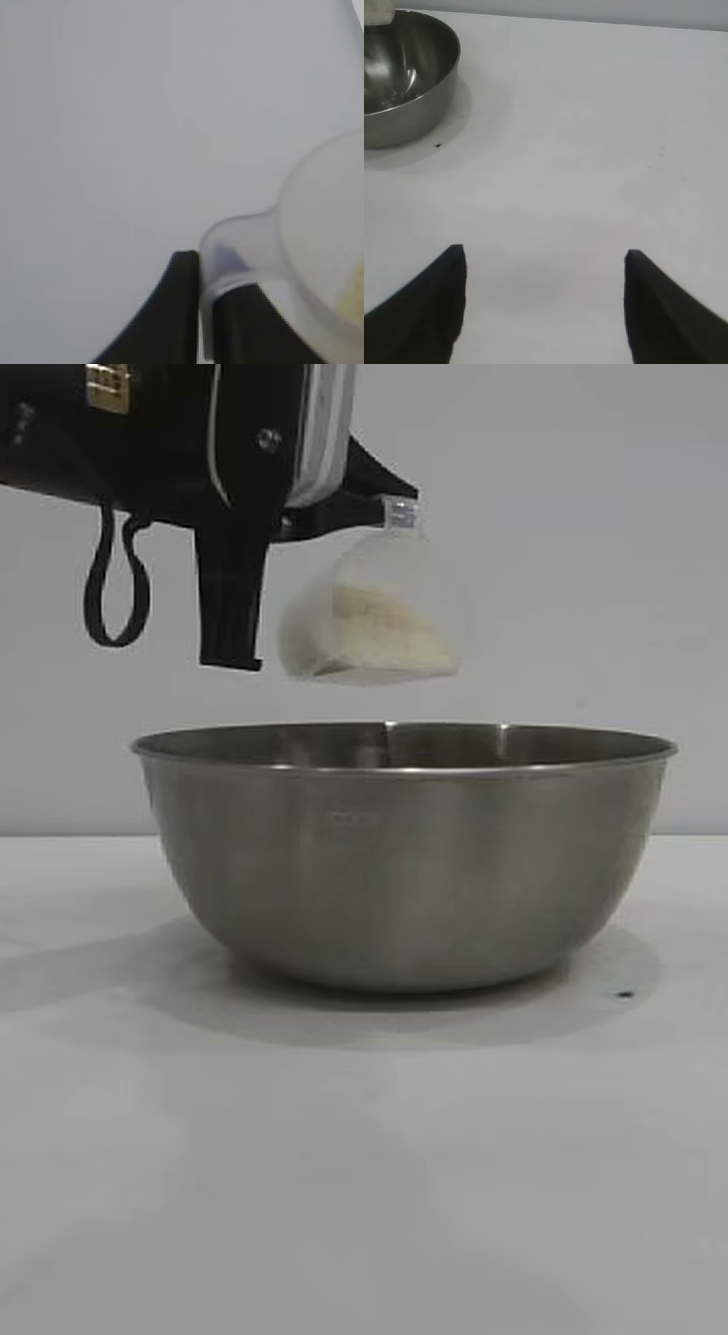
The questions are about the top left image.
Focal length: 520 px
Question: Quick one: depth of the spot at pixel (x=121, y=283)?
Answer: Depth: 459 mm.

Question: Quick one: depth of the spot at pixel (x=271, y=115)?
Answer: Depth: 504 mm.

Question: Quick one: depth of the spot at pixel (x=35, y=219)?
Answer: Depth: 454 mm.

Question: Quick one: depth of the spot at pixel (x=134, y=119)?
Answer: Depth: 476 mm.

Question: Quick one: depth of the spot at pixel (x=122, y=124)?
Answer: Depth: 473 mm.

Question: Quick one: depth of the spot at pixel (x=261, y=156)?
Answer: Depth: 496 mm.

